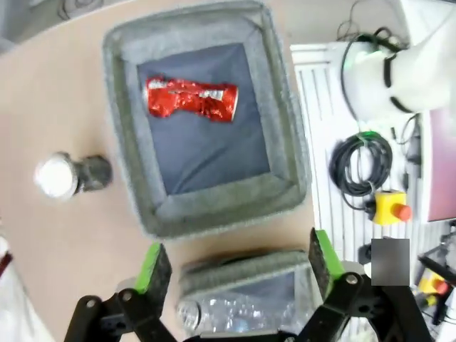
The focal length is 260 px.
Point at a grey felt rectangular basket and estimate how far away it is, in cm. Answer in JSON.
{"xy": [201, 176], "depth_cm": 37.5}
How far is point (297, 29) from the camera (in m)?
1.14
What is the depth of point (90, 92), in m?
0.35
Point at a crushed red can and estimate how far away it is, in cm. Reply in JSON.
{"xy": [212, 101], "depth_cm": 32.1}
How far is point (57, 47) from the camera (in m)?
0.33
